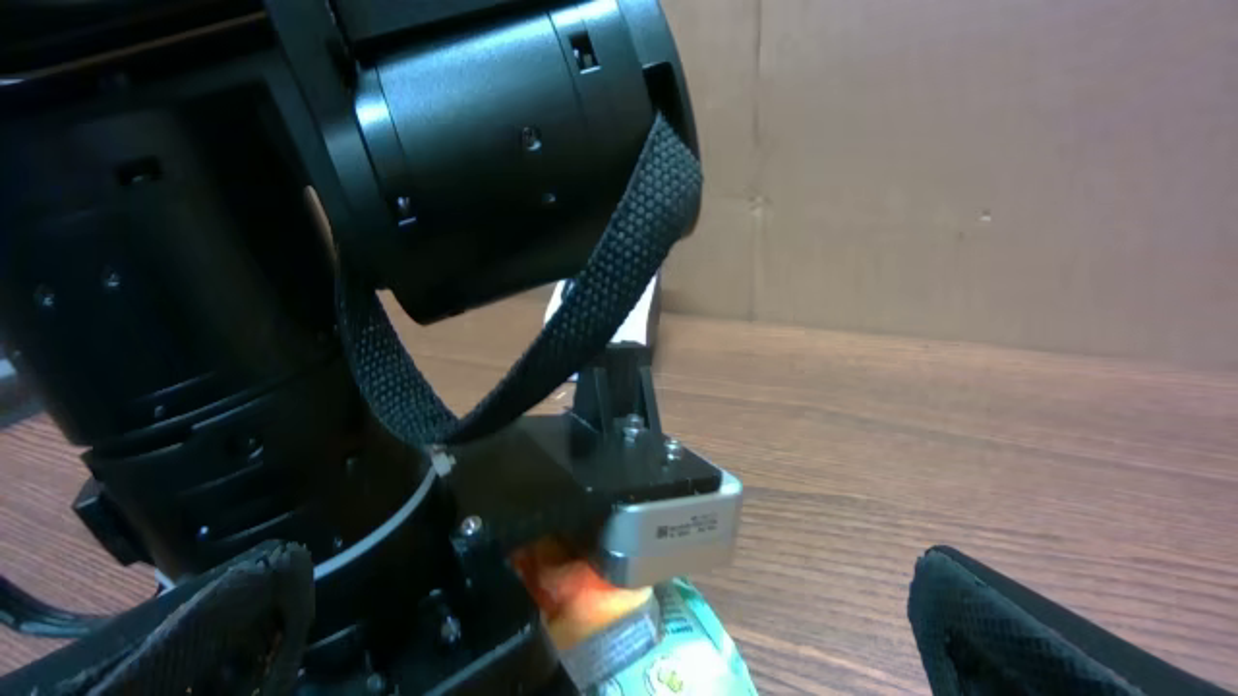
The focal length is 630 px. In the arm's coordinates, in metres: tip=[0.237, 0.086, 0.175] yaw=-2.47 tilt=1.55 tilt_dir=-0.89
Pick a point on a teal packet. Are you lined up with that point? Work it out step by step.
Teal packet: pixel (693, 666)
Spot straight below the gripper: below the image
Gap right in the image ≈ 0.015 m
Gap up in the image ≈ 0.040 m
Image right, in the arm's axes = (cos(yaw), sin(yaw)) = (cos(-2.47), sin(-2.47)) = (-0.783, -0.622)
Image up, in the arm's axes = (-sin(yaw), cos(yaw)) = (0.622, -0.783)
Move = gap right × image right + gap up × image up = 0.015 × (-0.783, -0.622) + 0.040 × (0.622, -0.783) = (0.013, -0.041) m
Target = tip + move = (0.237, 0.086) + (0.013, -0.041) = (0.250, 0.045) m
Distance to move = √(0.013² + (-0.041)²) = 0.043 m
Lined up (within 0.02 m)? 0.043 ≥ 0.02, so no
